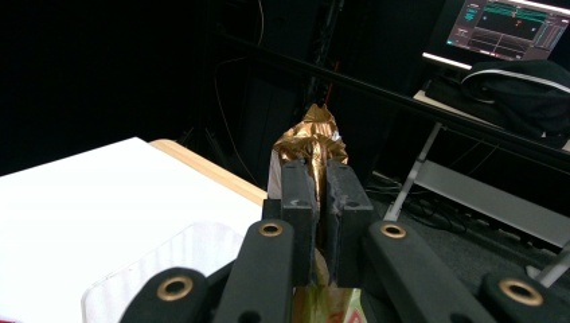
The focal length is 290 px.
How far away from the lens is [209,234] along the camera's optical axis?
29.1cm

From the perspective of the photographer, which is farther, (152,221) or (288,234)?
(152,221)

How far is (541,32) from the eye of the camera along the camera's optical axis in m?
1.11

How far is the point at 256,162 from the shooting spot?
1.53 metres

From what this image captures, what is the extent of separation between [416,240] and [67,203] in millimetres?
454

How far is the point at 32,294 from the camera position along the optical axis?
0.28 metres

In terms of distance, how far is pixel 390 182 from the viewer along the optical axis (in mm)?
1928

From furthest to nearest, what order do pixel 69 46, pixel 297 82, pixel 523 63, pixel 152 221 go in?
pixel 297 82, pixel 523 63, pixel 69 46, pixel 152 221

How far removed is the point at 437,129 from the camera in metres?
1.36

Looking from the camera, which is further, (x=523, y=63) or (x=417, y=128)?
(x=417, y=128)

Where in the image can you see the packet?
(312, 137)

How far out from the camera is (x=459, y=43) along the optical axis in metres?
1.23

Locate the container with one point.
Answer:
[161, 268]

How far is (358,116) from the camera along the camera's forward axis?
1.54 m

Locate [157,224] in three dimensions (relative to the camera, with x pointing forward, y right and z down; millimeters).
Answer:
(388, -169, 83)

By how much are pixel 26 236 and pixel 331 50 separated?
164.8 cm

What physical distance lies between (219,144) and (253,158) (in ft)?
0.62

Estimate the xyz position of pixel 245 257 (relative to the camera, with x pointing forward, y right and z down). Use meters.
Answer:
(0.060, -0.008, 0.020)
